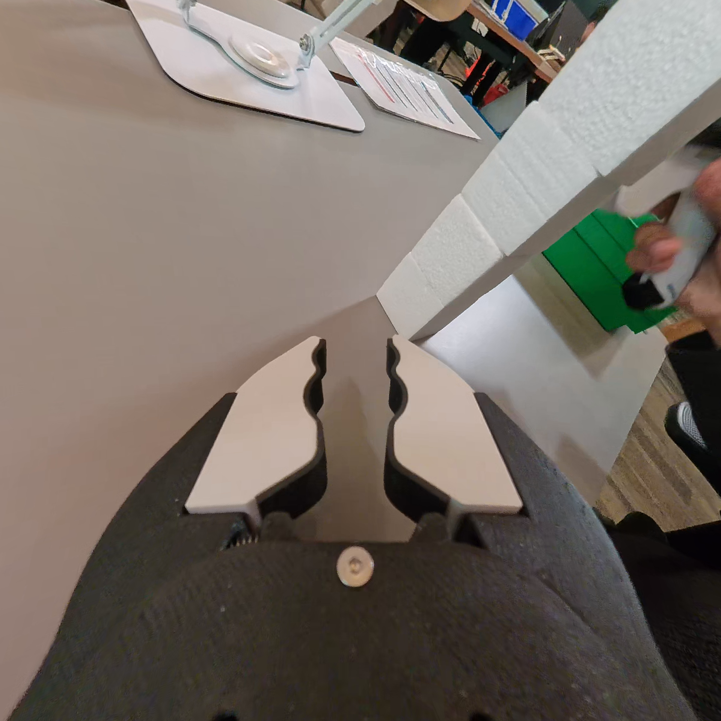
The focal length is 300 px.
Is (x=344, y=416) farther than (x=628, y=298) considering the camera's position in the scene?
No

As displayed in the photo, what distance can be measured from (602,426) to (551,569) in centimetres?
35.5

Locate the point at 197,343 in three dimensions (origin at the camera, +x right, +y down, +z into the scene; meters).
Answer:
(-0.090, -0.009, 0.167)

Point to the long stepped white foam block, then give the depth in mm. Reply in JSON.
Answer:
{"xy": [527, 187], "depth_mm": 151}

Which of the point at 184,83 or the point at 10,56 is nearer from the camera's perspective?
the point at 10,56

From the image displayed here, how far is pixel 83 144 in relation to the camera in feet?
0.62

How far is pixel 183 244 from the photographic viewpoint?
19.2cm

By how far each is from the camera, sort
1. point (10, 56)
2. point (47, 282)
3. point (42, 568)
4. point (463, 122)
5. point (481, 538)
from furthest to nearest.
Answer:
point (463, 122) > point (10, 56) > point (47, 282) > point (42, 568) > point (481, 538)

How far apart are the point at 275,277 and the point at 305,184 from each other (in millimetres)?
122

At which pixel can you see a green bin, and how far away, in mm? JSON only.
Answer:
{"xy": [593, 265], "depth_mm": 434}

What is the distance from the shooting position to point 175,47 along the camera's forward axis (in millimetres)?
275

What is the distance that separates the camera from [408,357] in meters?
0.11

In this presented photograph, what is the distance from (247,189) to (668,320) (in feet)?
12.04

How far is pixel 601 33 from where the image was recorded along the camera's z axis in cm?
11.8

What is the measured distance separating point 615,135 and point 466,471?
0.15 m

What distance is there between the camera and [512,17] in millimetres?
2028

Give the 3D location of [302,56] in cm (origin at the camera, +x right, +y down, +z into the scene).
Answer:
(-7.1, -37.2, 37.0)

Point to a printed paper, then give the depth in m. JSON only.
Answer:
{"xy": [406, 89], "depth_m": 0.536}

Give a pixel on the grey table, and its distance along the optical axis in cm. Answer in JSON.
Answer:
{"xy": [156, 234], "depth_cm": 18.6}

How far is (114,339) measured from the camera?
14.9 centimetres

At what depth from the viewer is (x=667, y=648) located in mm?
199
